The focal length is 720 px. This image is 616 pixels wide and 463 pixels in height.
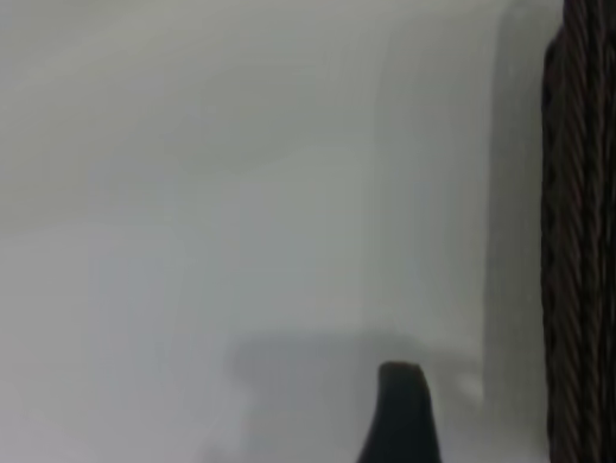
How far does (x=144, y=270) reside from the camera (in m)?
0.42

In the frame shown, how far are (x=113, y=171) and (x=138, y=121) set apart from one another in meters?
0.03

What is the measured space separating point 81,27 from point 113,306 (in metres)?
0.18

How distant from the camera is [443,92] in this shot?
43.9 centimetres

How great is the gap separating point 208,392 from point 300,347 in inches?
2.21

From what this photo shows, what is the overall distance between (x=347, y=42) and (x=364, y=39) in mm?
11

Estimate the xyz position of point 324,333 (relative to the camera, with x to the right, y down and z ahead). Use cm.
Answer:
(0.9, 5.7, 40.3)

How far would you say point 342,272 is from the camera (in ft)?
1.35

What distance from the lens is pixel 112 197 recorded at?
1.418ft

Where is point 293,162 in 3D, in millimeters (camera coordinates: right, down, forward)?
(-8, -41, 432)

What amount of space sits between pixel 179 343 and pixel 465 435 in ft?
0.54

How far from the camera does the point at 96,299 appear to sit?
1.366 ft

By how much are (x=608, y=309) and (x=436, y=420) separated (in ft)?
0.35

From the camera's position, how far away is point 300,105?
442 mm

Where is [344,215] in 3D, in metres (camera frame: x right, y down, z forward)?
(0.021, -0.009, 0.420)

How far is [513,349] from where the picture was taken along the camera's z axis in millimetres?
394

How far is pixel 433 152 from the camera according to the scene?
42.7 centimetres

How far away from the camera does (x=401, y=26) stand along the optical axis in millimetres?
453
